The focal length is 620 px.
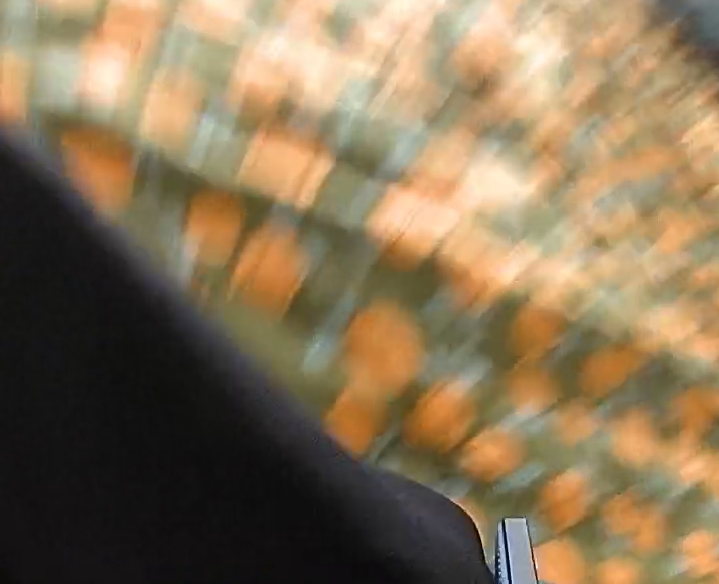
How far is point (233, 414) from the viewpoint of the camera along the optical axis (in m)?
0.107

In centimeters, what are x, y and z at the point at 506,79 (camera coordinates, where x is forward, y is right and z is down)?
(59.7, 14.1, -22.1)

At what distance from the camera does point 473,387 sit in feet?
1.145

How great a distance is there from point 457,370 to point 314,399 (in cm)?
9.9

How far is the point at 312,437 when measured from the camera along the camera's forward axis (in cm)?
10.7

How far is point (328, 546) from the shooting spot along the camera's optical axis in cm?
10.3

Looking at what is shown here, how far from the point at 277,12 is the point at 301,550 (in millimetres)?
394

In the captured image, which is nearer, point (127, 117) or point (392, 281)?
point (127, 117)

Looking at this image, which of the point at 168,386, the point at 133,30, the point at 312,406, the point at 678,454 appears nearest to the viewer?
the point at 168,386

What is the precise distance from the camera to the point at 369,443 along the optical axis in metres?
0.296

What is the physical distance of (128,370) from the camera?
10.9 cm

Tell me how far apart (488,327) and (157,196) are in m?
0.208

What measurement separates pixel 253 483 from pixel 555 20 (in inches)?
33.98

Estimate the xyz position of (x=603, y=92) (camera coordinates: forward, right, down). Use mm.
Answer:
(769, 319, -282)

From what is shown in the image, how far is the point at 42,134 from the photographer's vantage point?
0.840 feet

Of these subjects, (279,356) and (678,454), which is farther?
(678,454)

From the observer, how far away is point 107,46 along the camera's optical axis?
0.996 ft

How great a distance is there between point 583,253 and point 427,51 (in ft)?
0.733

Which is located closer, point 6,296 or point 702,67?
point 6,296

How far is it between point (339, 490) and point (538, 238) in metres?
0.395

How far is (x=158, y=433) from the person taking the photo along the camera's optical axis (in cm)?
10.9

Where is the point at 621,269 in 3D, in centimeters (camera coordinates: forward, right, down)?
(55.2, 24.6, -2.6)

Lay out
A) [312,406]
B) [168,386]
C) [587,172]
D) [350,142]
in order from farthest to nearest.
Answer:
[587,172]
[350,142]
[312,406]
[168,386]
